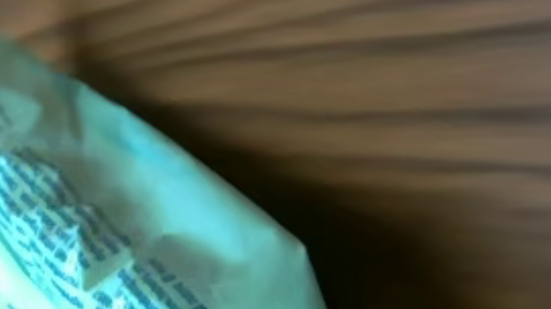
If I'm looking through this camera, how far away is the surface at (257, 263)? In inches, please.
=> approx. 3.7 inches
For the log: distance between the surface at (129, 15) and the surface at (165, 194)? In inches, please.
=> approx. 2.1 inches
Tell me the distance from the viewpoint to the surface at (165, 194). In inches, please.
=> approx. 4.3 inches
